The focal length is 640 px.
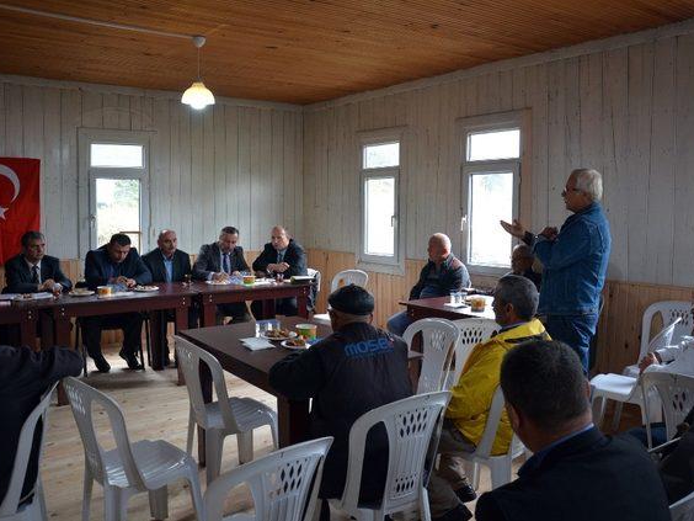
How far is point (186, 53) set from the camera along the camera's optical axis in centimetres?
519

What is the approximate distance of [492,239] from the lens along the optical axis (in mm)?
5714

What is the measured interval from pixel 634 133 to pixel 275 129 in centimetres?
436

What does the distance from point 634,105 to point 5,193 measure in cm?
555

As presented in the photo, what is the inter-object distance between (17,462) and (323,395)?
40.7 inches

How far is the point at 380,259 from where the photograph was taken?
22.6 ft

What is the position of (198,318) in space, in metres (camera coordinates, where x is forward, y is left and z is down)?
(5.64, 1.32, 0.51)

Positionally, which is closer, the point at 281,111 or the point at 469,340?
the point at 469,340

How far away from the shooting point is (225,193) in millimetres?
7454

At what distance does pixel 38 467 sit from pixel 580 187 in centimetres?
301

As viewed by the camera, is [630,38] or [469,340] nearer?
[469,340]

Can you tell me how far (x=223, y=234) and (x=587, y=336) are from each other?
3.66 meters

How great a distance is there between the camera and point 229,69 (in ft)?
19.2

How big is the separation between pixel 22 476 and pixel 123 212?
5.07 m

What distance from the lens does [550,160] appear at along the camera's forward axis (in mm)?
5130

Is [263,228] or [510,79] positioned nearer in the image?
[510,79]

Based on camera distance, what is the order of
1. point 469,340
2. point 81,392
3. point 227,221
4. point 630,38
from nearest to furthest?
point 81,392, point 469,340, point 630,38, point 227,221

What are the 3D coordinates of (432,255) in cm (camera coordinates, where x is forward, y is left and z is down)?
(544, -73, -4)

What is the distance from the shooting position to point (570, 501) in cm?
118

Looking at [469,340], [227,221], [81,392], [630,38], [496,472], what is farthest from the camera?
[227,221]

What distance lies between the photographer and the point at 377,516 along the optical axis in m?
2.28

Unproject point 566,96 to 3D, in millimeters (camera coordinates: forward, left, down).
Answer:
(4983, -1702, -1269)

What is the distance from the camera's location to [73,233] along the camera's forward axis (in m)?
6.52
